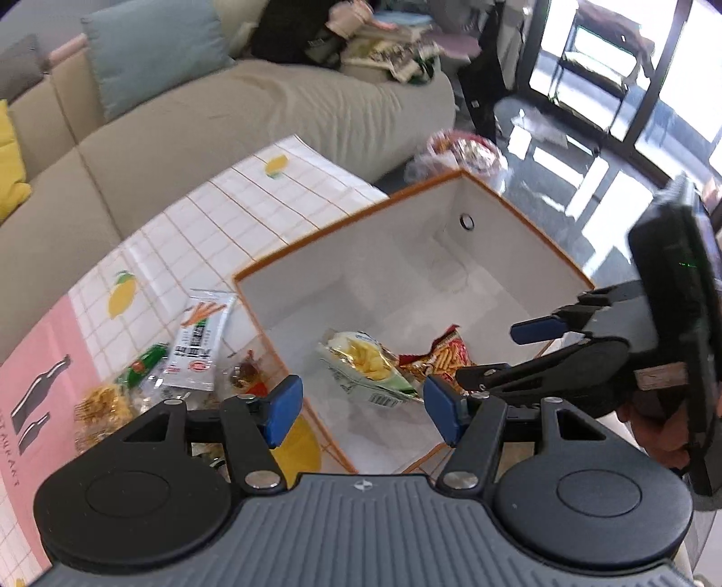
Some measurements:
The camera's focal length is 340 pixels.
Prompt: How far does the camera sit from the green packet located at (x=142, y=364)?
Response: about 32.4 cm

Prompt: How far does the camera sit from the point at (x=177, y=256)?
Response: about 42.9 cm

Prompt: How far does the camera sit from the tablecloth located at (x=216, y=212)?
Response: about 47.6 cm

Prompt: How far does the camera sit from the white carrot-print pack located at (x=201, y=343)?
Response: about 34.2 cm

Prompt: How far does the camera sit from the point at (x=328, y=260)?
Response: about 34.2 cm

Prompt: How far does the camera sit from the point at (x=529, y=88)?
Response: about 157.5 cm

